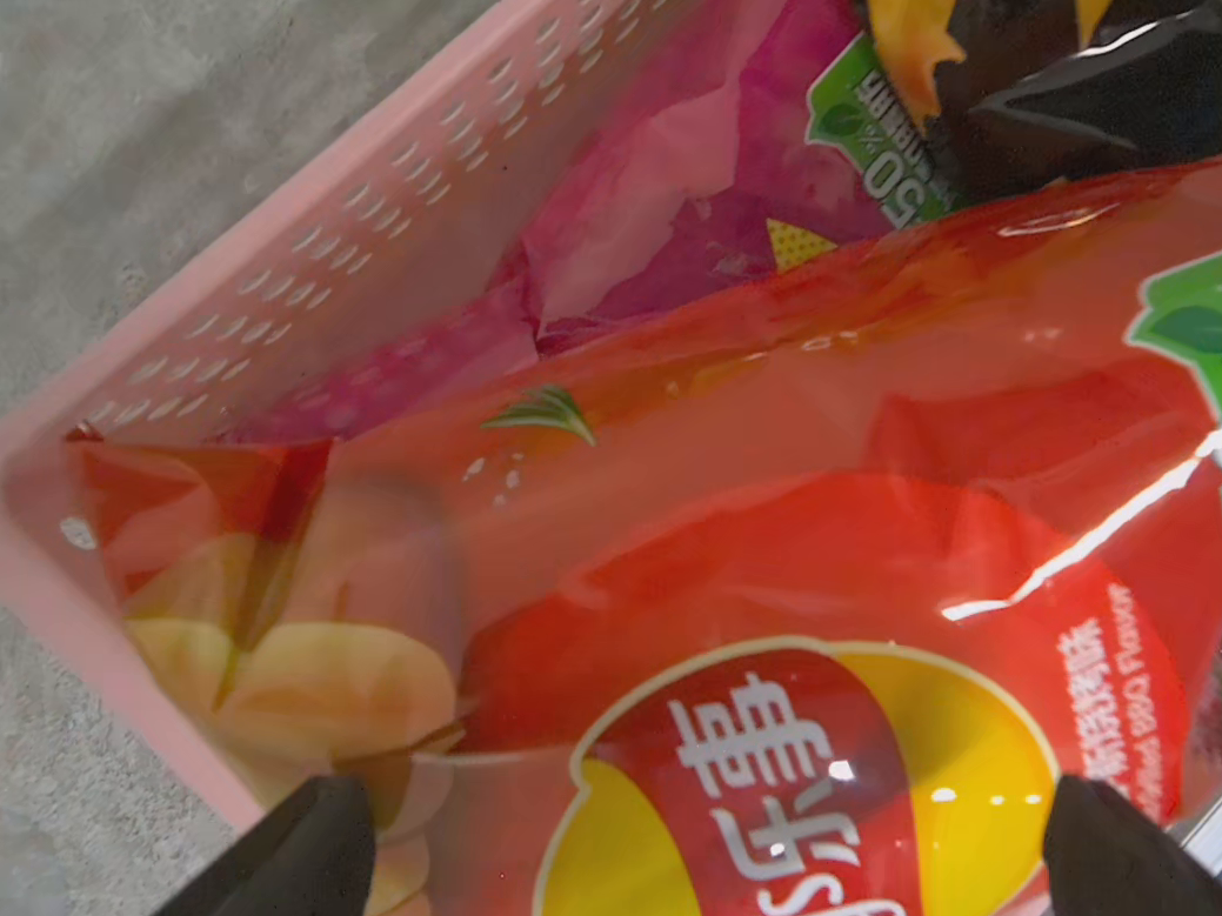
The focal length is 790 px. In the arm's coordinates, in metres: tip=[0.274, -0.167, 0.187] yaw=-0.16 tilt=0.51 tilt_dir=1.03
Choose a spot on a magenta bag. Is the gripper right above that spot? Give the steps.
Magenta bag: at (690, 167)
Where the gripper would land: (713, 794)
Error right in the image ≈ 0.011 m (measured in the arm's xy plane; from this camera angle, the point appears left of the landing spot)
Error up in the image ≈ 0.090 m
Image right, in the arm's axes = (cos(yaw), sin(yaw)) = (cos(-0.16), sin(-0.16)) = (0.987, -0.159)
Image up, in the arm's axes = (-sin(yaw), cos(yaw)) = (0.159, 0.987)
Move = error right × image right + error up × image up = 0.011 × (0.987, -0.159) + 0.090 × (0.159, 0.987) = (0.025, 0.087) m
New position = tip + move = (0.274, -0.167) + (0.025, 0.087) = (0.299, -0.080) m
Distance to move = √(0.025² + 0.087²) = 0.091 m
Lined up (within 0.02 m)? 0.091 ≥ 0.02, so no
